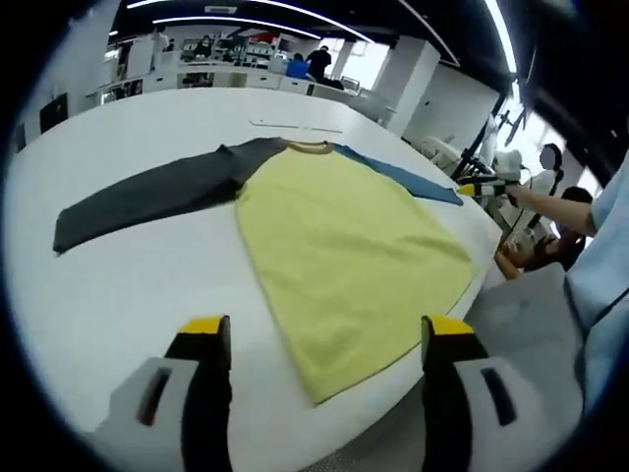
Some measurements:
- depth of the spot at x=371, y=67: 418.8cm.
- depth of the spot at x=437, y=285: 25.3cm.
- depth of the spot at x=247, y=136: 38.6cm.
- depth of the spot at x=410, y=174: 53.7cm.
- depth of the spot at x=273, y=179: 29.6cm.
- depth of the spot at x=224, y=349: 8.1cm.
